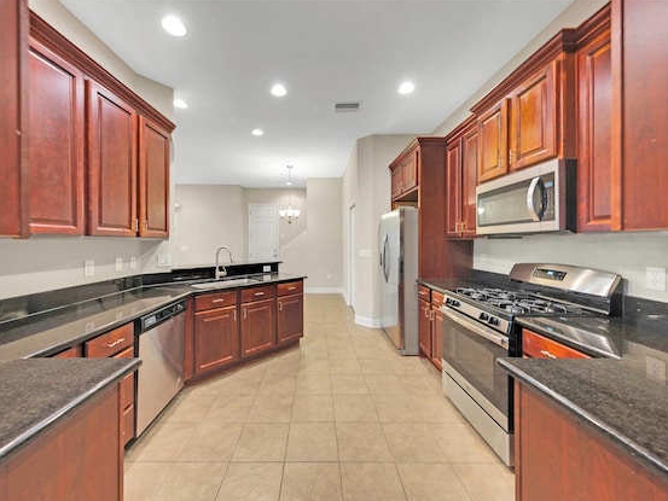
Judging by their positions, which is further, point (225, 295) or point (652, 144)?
point (225, 295)

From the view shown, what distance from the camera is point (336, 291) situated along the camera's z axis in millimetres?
7710

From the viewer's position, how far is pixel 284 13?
2082 millimetres

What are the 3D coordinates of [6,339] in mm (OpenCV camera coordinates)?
(-1547, 421, 1263)

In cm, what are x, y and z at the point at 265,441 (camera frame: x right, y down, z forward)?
(-48, 131, 195)

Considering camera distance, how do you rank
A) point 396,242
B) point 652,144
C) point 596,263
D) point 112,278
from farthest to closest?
point 396,242, point 112,278, point 596,263, point 652,144

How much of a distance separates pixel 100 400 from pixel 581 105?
2709mm

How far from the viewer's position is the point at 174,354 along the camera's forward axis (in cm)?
234

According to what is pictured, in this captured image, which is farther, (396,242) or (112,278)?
(396,242)

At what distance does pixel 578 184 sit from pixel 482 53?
5.28ft

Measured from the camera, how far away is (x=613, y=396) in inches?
35.1

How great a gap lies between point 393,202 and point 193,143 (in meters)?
3.49

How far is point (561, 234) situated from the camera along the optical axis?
6.79 feet

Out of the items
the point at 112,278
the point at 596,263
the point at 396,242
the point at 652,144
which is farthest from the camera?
the point at 396,242

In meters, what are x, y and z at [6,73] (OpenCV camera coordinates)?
(-1.04, -0.56, 0.84)

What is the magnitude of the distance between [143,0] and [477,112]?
273 centimetres

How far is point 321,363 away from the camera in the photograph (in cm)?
326

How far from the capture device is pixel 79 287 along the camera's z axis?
206cm

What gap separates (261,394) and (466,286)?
2201mm

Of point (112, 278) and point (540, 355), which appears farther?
point (112, 278)

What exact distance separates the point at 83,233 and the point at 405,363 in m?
3.18

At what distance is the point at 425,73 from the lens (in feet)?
9.58

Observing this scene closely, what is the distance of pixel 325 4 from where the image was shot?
6.62 ft
